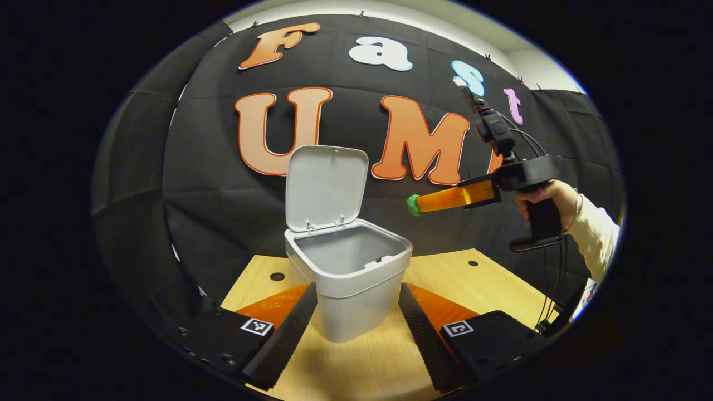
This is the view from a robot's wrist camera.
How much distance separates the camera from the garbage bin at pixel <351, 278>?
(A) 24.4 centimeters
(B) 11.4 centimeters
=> A
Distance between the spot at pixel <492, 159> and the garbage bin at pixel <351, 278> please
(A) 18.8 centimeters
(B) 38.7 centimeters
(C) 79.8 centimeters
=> C
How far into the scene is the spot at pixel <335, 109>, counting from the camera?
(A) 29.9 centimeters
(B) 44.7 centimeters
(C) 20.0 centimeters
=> B
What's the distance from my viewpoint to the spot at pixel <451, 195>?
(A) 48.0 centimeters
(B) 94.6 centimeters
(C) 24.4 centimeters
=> C
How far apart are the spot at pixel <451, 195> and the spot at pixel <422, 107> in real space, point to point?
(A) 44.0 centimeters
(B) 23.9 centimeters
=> A
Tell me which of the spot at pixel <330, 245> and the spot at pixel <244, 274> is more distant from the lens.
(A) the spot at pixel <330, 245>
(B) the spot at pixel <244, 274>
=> B
